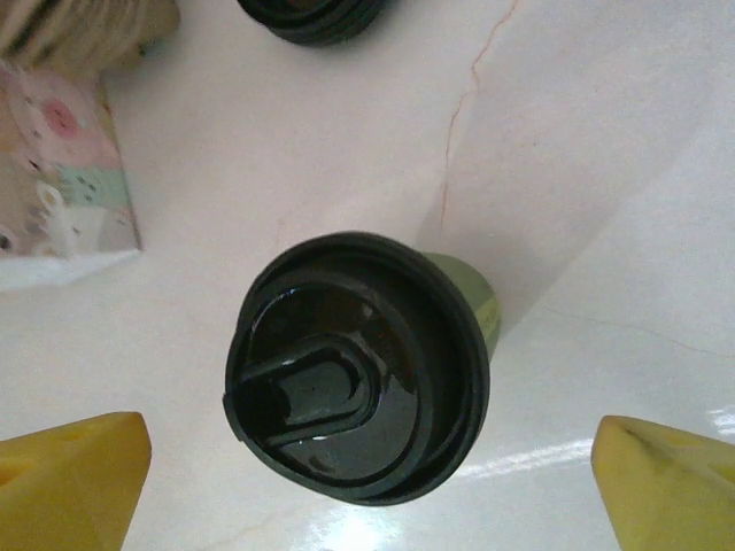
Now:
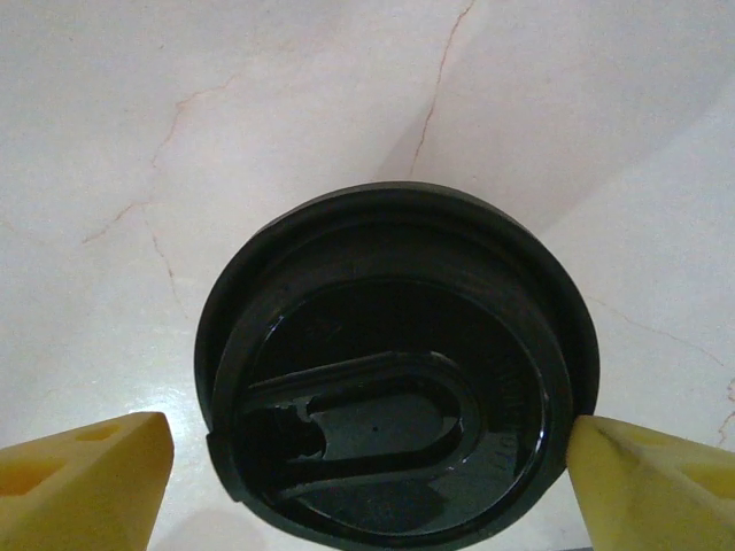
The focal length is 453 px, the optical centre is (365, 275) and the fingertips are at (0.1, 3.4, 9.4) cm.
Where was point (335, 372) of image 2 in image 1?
[289, 349]
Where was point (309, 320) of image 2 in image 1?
[271, 320]
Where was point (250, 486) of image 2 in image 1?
[247, 431]
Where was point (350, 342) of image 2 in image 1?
[295, 330]
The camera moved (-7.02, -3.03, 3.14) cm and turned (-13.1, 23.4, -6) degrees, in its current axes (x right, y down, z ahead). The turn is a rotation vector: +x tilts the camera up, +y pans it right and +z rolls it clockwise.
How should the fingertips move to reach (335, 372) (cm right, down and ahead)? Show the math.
Same point in image 1: (289, 349)
Lens distortion: small
Corrected for the turn = (289, 349) rotated by (13.1, -23.4, 6) degrees = (70, 226)
Disparity in x = 70 - 335 = -265 px
Pixels from centre = 70 - 365 = -295 px
Depth = (focal length * move right - pixels from centre * move ahead) / disparity = (453 * (-7.02) - (-295) * 3.14) / (-265) = (-3180.06 - (-926.3)) / (-265) = -2253.76 / (-265) = 8.5 cm
Right of the camera = (x - centre x) * depth / focal length = (335 - 365) * 8.5 / 453 = -0.6 cm
Down from the camera = (y - centre y) * depth / focal length = (372 - 275) * 8.5 / 453 = 1.8 cm
From the fingertips = (right, down, depth) - fingertips = (-0.6, 1.8, 8.5) - (0.1, 3.4, 9.4) = (-0.7, -1.6, -0.9) cm
Between the fingers? maybe
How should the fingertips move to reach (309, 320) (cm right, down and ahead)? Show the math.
Same point in image 1: (271, 320)
Lens distortion: small
Corrected for the turn = (271, 320) rotated by (13.1, -23.4, 6) degrees = (45, 190)
Disparity in x = 45 - 309 = -264 px
Pixels from centre = 45 - 365 = -320 px
Depth = (focal length * move right - pixels from centre * move ahead) / disparity = (453 * (-7.02) - (-320) * 3.14) / (-264) = (-3180.06 - (-1004.8)) / (-264) = -2175.26 / (-264) = 8.2 cm
Right of the camera = (x - centre x) * depth / focal length = (309 - 365) * 8.2 / 453 = -1.0 cm
Down from the camera = (y - centre y) * depth / focal length = (320 - 275) * 8.2 / 453 = 0.8 cm
From the fingertips = (right, down, depth) - fingertips = (-1.0, 0.8, 8.2) - (0.1, 3.4, 9.4) = (-1.1, -2.6, -1.2) cm
Between the fingers? no
